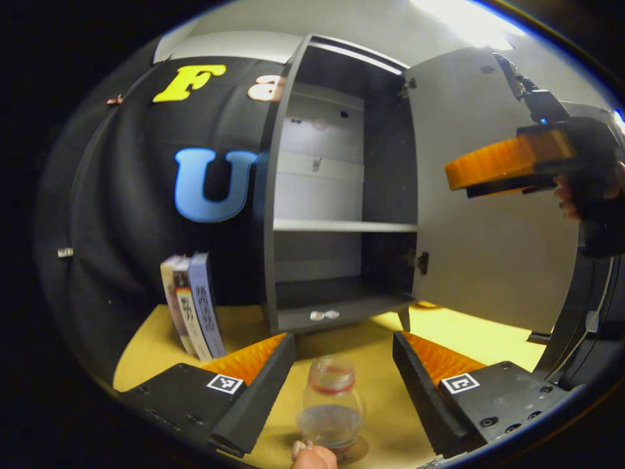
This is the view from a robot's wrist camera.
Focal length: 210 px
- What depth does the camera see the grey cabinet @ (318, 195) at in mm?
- 678 mm
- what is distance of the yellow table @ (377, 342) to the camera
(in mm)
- 480 mm
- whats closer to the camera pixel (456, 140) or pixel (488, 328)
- pixel (456, 140)
